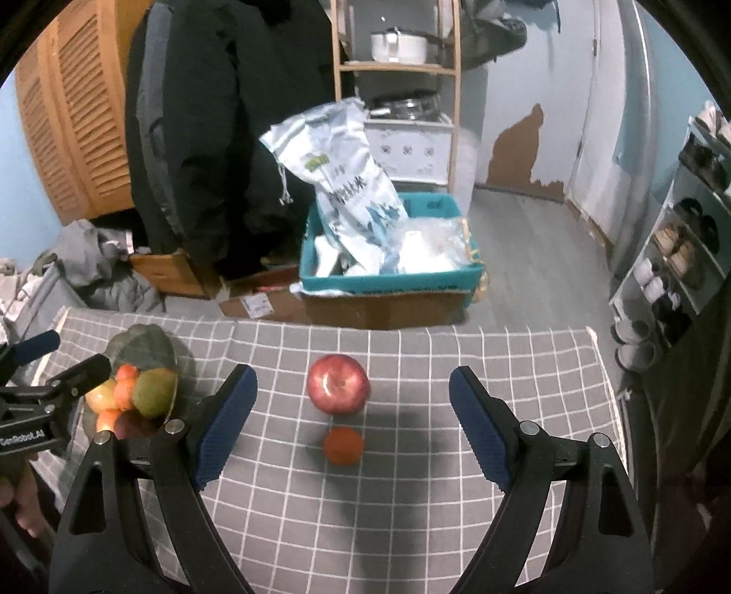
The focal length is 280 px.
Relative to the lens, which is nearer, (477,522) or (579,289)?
(477,522)

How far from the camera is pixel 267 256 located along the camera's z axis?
3.002 feet

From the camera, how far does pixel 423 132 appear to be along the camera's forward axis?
1.867ft

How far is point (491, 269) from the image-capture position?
1.006m

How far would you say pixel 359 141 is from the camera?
0.524m

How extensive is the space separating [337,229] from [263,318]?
38.5cm

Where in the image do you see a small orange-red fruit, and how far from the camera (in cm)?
(343, 444), 27.1 cm

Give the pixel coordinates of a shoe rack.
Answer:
[676,256]

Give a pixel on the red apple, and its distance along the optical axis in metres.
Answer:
[338, 383], 0.297 metres

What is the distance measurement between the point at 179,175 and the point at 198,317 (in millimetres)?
283

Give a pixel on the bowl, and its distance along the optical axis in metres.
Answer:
[142,352], 0.386 metres

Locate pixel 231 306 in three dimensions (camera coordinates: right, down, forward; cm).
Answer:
(-34.3, 3.1, 74.4)

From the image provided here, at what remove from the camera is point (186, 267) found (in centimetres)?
81.2

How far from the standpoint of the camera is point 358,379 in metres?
0.305

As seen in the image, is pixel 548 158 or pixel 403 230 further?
pixel 548 158

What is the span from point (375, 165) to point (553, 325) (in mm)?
796

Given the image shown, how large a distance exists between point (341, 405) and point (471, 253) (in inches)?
13.64

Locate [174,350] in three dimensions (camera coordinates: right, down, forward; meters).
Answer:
(-0.287, 0.088, 0.380)

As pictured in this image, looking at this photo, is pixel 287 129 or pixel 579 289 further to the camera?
pixel 579 289

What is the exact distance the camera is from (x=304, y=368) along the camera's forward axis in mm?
366

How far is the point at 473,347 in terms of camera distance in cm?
35.8
